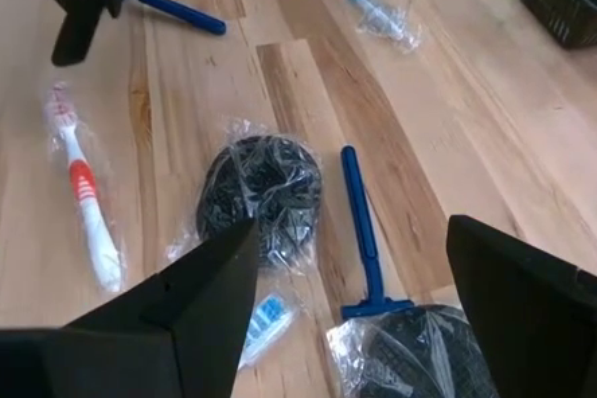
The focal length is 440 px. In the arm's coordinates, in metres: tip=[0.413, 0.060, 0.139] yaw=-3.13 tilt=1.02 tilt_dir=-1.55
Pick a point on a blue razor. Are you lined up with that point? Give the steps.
Blue razor: at (359, 231)
Going straight down, the gripper lands at: (345, 364)
Offset right in the picture ≈ 0.011 m
Offset up in the picture ≈ 0.069 m
Picture right, in the arm's axes = (cos(yaw), sin(yaw)) = (cos(-3.13), sin(-3.13)) = (-1.000, -0.012)
Picture up, in the arm's axes = (-sin(yaw), cos(yaw)) = (0.012, -1.000)
Move = offset right · picture right + offset up · picture up = 0.011 · (-1.000, -0.012) + 0.069 · (0.012, -1.000) = (-0.010, -0.069) m
Target = tip + move = (0.413, 0.060) + (-0.010, -0.069) = (0.403, -0.009) m
Distance to move = √((-0.010)² + (-0.069)²) = 0.070 m
Lined up (within 0.02 m)? 0.070 ≥ 0.02, so no
